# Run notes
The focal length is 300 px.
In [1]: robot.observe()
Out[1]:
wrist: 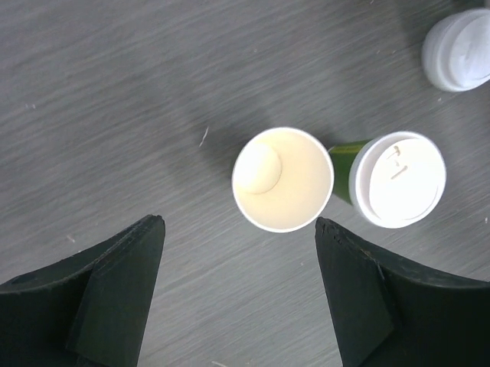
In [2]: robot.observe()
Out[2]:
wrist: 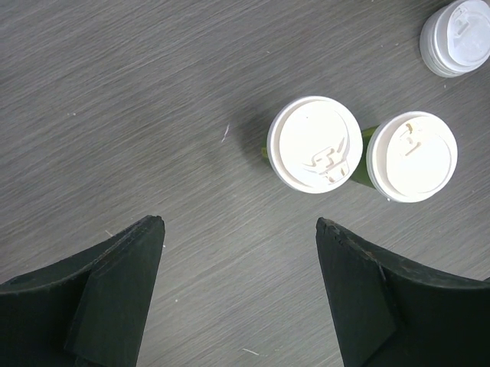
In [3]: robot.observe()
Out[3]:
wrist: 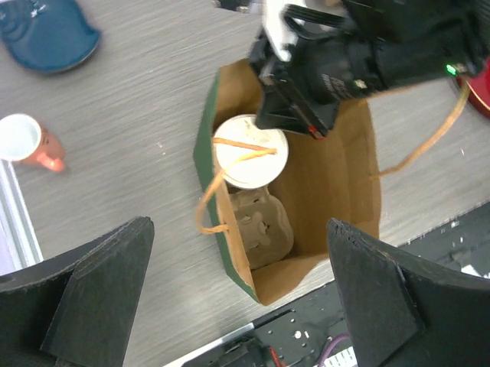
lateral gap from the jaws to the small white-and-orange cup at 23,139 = 320 millimetres left
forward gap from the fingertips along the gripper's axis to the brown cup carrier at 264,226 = 174 millimetres
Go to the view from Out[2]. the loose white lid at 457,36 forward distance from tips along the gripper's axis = 294 millimetres
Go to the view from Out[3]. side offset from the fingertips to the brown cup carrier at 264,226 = 35 millimetres right
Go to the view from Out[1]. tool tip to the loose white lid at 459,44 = 366 millimetres
